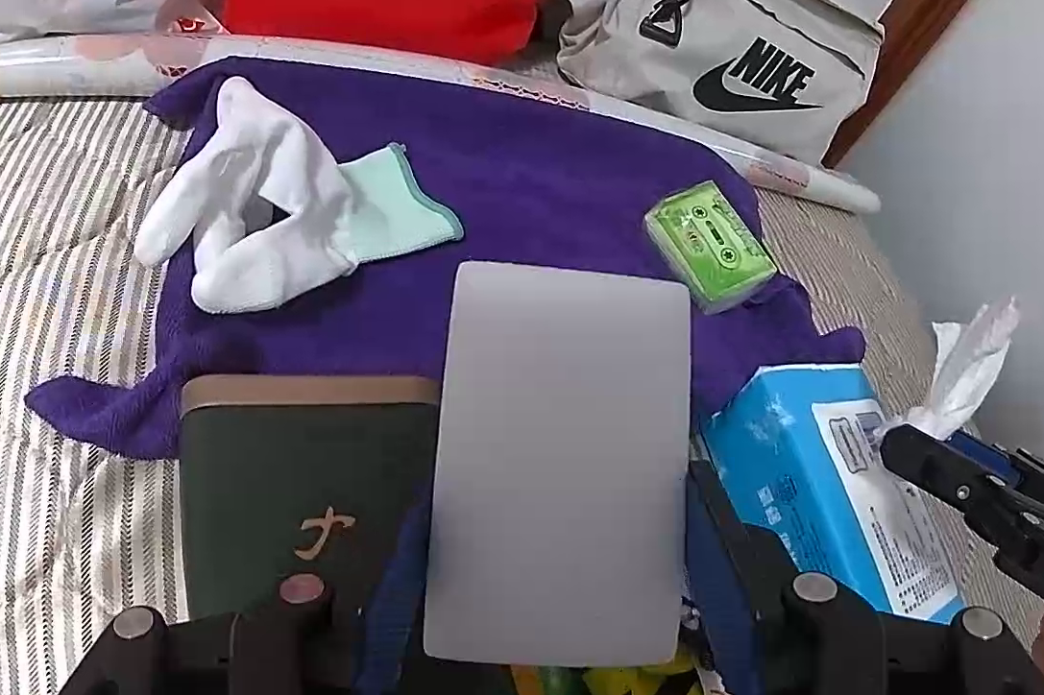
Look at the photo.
Operator: Against the white glove, is the purple towel at <526, 196> nearer to or farther from the camera? Reply closer or farther.
Robot: farther
Operator: in the image, relative to the purple towel at <526, 196>, is the paper roll left or right?
Robot: left
Operator: If the robot picked up the dark green box at <277, 513> and carried it over to the paper roll, would it move up or down in the image?
Robot: up
Operator: If the white glove were pushed to the flat grey card, would it move closer to the viewer or farther from the viewer?
Robot: closer
Operator: For the white glove to end up at the purple towel at <526, 196>, does it shift right or left?
Robot: right
Operator: Along the camera's axes, how far is it from the paper roll at <85, 61> to the flat grey card at <567, 464> in each of left/right, up/down and forward/back? Report lengths in centimetres. Roughly is fine.
Robot: right by 26 centimeters, down by 17 centimeters, back by 11 centimeters
Operator: to bring the dark green box at <277, 513> to the purple towel at <526, 196>, closer to camera or farther from camera?
Robot: farther
Operator: The white glove is fixed in place; which horizontal direction should the pack be shifted to reach it?
Robot: left
